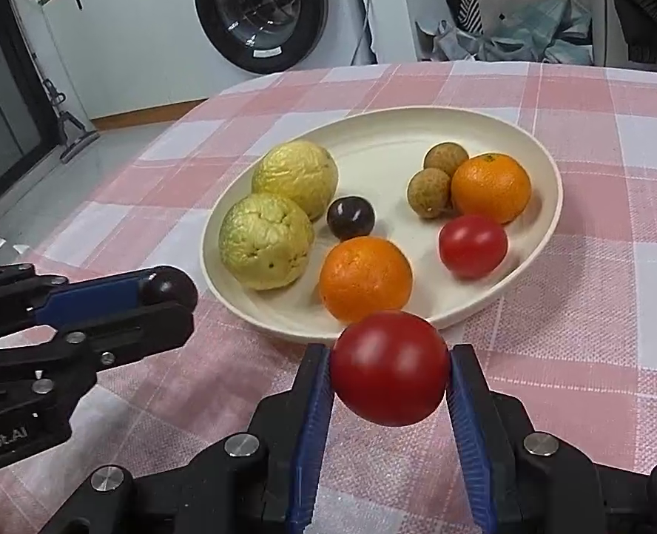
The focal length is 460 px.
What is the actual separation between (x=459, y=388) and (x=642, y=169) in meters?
0.223

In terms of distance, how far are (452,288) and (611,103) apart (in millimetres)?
231

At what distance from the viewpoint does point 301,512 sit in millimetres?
74

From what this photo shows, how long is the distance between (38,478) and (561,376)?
258 millimetres

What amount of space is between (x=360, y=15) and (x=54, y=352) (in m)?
1.266

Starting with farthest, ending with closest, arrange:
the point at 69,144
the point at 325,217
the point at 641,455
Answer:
the point at 69,144 > the point at 325,217 > the point at 641,455

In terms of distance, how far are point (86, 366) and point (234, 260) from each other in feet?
0.296

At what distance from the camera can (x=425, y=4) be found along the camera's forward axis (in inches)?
46.72

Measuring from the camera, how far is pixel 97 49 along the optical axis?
5.808 ft

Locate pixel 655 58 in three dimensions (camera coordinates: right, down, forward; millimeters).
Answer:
(603, -395, 622)

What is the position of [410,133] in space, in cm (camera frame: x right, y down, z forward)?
(5.5, -9.2, 29.8)

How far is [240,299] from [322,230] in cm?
6.6

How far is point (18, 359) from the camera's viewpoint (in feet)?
0.388

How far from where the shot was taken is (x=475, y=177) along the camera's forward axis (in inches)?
8.25

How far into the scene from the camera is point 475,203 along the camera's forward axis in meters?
0.212

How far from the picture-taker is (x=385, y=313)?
0.384 feet

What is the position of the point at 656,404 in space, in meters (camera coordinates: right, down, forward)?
(0.120, 0.054, 0.131)

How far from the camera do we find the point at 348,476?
0.508ft

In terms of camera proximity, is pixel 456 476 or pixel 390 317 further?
pixel 456 476

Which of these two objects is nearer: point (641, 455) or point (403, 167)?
point (641, 455)

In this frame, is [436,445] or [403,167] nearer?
[436,445]

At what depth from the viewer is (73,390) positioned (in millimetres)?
123

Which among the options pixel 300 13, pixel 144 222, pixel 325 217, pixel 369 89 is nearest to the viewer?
pixel 325 217
